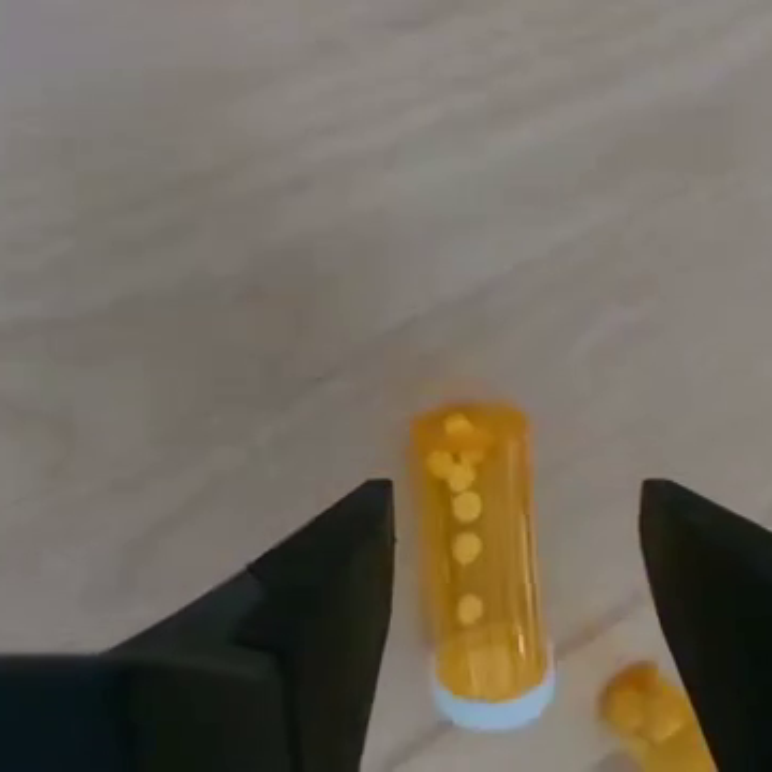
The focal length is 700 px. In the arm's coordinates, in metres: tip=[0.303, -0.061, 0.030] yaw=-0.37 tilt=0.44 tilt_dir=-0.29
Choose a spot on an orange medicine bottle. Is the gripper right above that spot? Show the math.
Orange medicine bottle: at (479, 562)
Going straight down, the gripper lands at: (448, 450)
Gap right in the image ≈ 0.004 m
Gap up in the image ≈ -0.022 m
Image right, in the arm's axes = (cos(yaw), sin(yaw)) = (cos(-0.37), sin(-0.37)) = (0.932, -0.362)
Image up, in the arm's axes = (-sin(yaw), cos(yaw)) = (0.362, 0.932)
Move = gap right · image right + gap up · image up = 0.004 · (0.932, -0.362) + (-0.022) · (0.362, 0.932) = (-0.004, -0.022) m
New position = tip + move = (0.303, -0.061) + (-0.004, -0.022) = (0.299, -0.083) m
Distance to move = √((-0.004)² + (-0.022)²) = 0.022 m
Lined up (within 0.02 m)? 0.022 ≥ 0.02, so no
